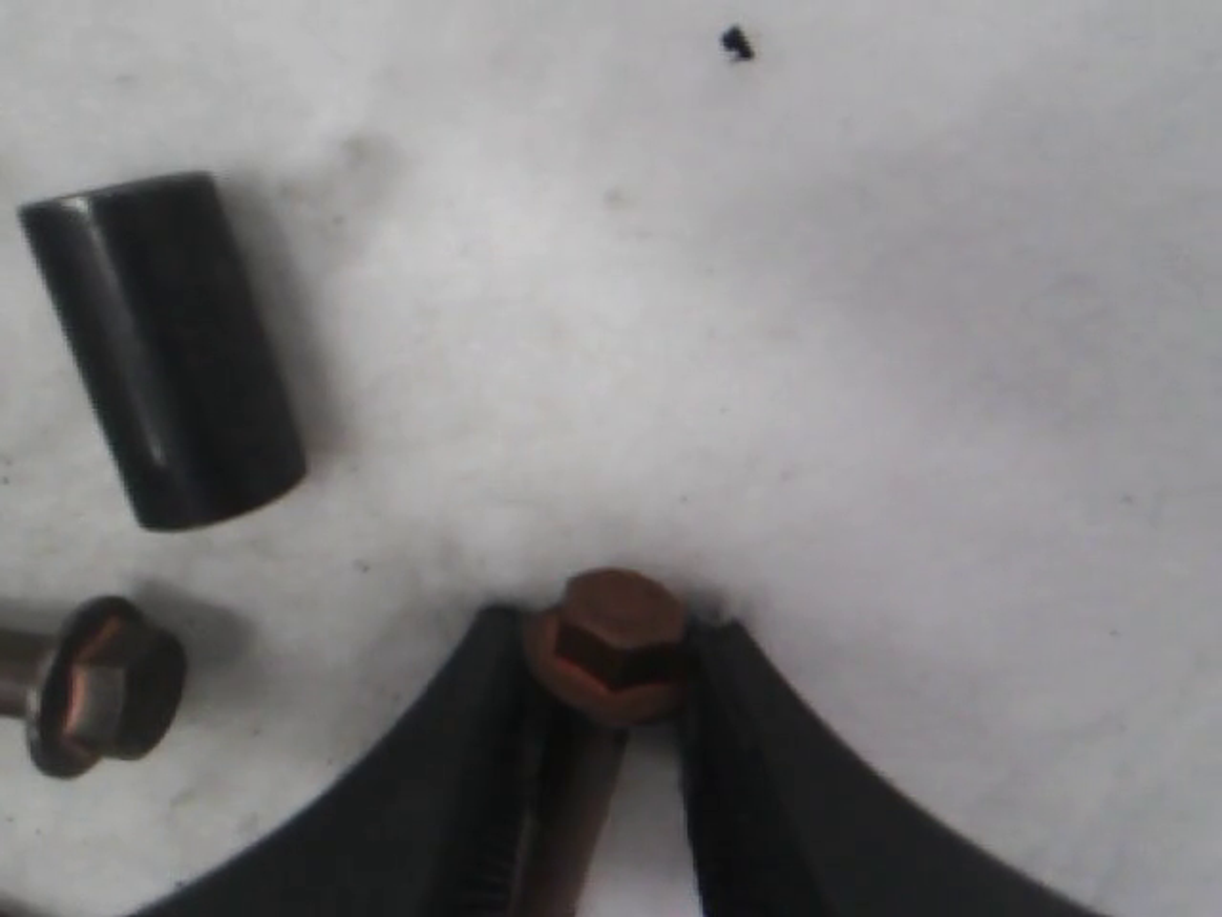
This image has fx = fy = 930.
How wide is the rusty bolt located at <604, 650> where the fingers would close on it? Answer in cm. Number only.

1.7

